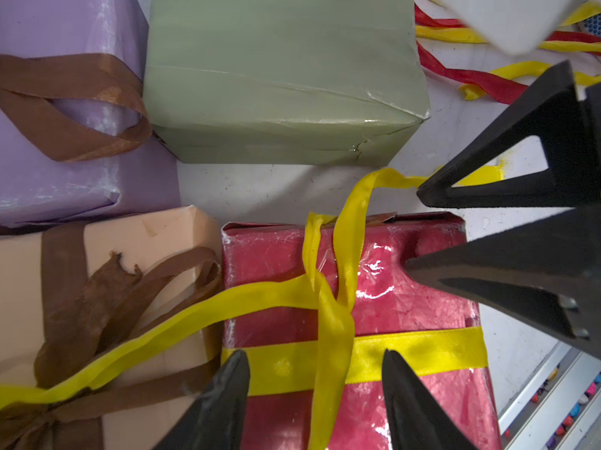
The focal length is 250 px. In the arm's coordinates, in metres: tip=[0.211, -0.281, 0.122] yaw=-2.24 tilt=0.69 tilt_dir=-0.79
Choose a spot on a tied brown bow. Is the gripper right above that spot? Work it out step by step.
Tied brown bow: at (94, 296)
Going straight down, the gripper lands at: (316, 352)
Error right in the picture ≈ -0.106 m
Error up in the picture ≈ 0.022 m
Picture right, in the arm's axes = (cos(yaw), sin(yaw)) = (cos(-2.24), sin(-2.24)) = (-0.620, -0.784)
Picture up, in the arm's axes = (-sin(yaw), cos(yaw)) = (0.784, -0.620)
Move = error right × picture right + error up × picture up = -0.106 × (-0.620, -0.784) + 0.022 × (0.784, -0.620) = (0.083, 0.069) m
Goal = tip + move = (0.211, -0.281) + (0.083, 0.069) = (0.294, -0.212) m
Length of the move = √(0.083² + 0.069²) = 0.108 m
Lined up (within 0.02 m)? 0.108 ≥ 0.02, so no
